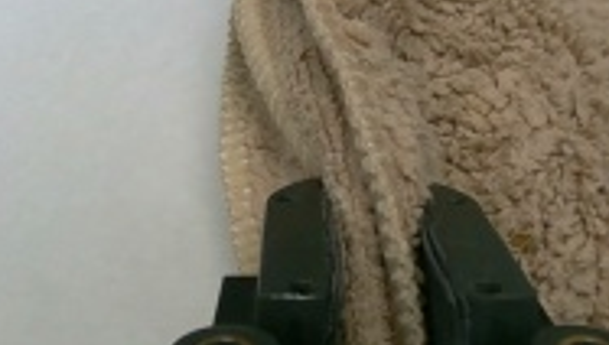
### Is the spot at pixel (x=278, y=314) more than 18 cm from where the picture was taken? Answer yes or no.
No.

### distance camera the spot at pixel (x=141, y=89)
Give it in centimeters. Reply in plain English.
I'd say 16.4 cm.

### the spot at pixel (x=574, y=141) or the spot at pixel (x=216, y=138) nearer to camera
Reply in plain English.
The spot at pixel (x=574, y=141), it seems.

